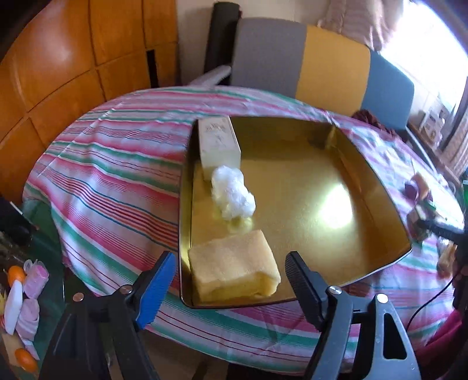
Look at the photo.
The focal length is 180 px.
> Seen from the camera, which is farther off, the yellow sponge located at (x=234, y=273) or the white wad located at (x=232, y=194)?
the white wad
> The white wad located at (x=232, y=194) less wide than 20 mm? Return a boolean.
false
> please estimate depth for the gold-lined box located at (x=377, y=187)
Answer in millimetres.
~200 mm
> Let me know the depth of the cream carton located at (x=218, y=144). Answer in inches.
~8.9 in
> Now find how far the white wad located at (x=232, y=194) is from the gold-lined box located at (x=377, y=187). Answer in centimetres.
~21.6 cm
